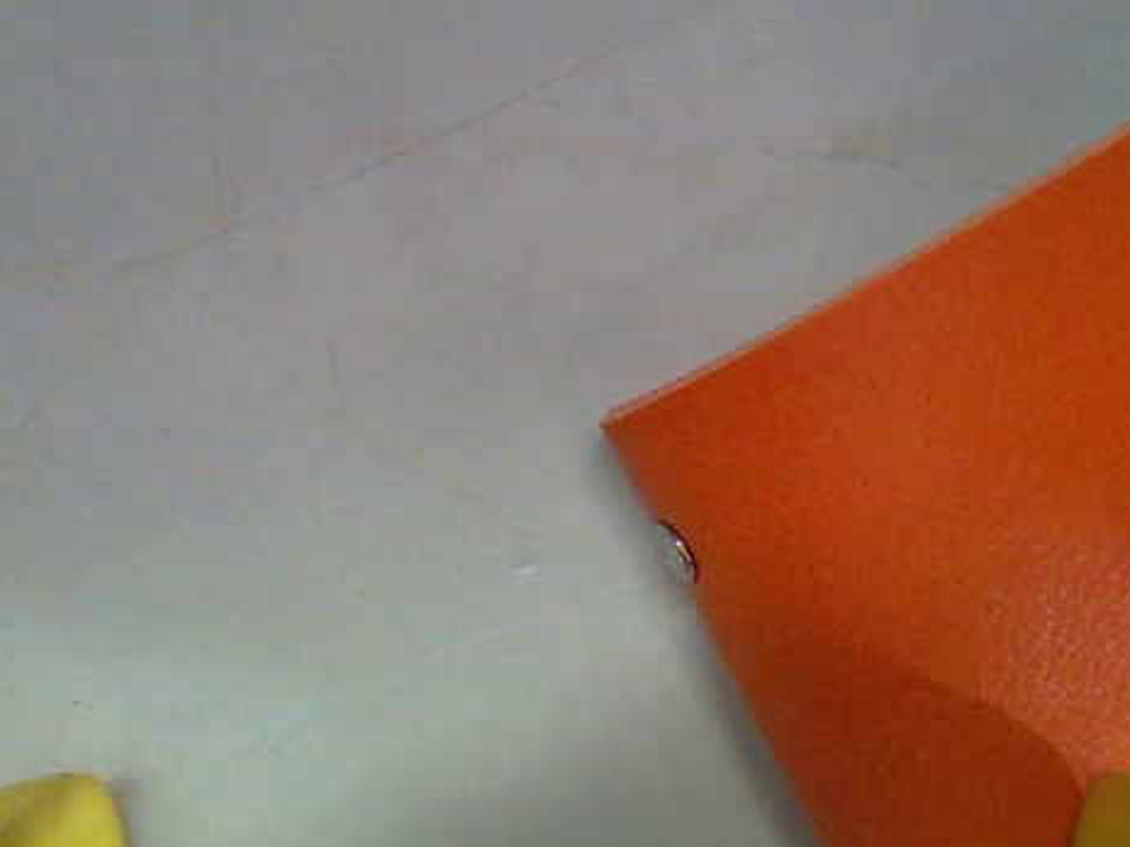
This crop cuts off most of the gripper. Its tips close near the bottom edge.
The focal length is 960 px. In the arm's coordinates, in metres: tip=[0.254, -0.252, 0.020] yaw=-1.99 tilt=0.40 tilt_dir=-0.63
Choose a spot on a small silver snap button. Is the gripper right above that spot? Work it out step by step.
Small silver snap button: at (678, 553)
Going straight down, the gripper lands at: (592, 801)
Offset right in the picture ≈ 0.008 m
Offset up in the picture ≈ 0.027 m
Picture right, in the arm's axes = (cos(yaw), sin(yaw)) = (cos(-1.99), sin(-1.99)) = (-0.407, -0.913)
Picture up, in the arm's axes = (-sin(yaw), cos(yaw)) = (0.913, -0.407)
Move = offset right * picture right + offset up * picture up = 0.008 * (-0.407, -0.913) + 0.027 * (0.913, -0.407) = (0.021, -0.018) m
Goal = tip + move = (0.254, -0.252) + (0.021, -0.018) = (0.275, -0.270) m
Distance to move = sqrt(0.021^2 + (-0.018)^2) = 0.028 m
Lined up (within 0.02 m)? 0.028 >= 0.02, so no
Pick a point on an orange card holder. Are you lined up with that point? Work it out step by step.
Orange card holder: at (1019, 614)
Going straight down, the gripper lands at: (592, 801)
Offset right in the picture ≈ 0.038 m
Offset up in the picture ≈ 0.020 m
Picture right, in the arm's axes = (cos(yaw), sin(yaw)) = (cos(-1.99), sin(-1.99)) = (-0.407, -0.913)
Picture up, in the arm's axes = (-sin(yaw), cos(yaw)) = (0.913, -0.407)
Move = offset right * picture right + offset up * picture up = 0.038 * (-0.407, -0.913) + 0.020 * (0.913, -0.407) = (0.003, -0.043) m
Goal = tip + move = (0.254, -0.252) + (0.003, -0.043) = (0.257, -0.295) m
Distance to move = sqrt(0.003^2 + (-0.043)^2) = 0.043 m
Lined up (within 0.02 m)? 0.043 >= 0.02, so no
